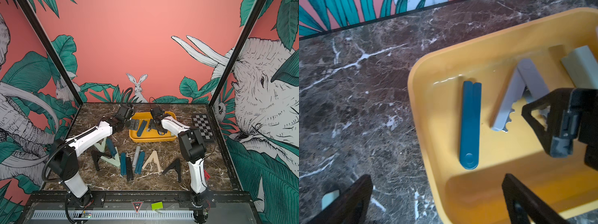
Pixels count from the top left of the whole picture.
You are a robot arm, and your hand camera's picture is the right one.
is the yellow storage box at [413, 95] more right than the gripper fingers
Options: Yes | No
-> No
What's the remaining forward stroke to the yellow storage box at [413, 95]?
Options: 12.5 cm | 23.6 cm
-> 12.5 cm
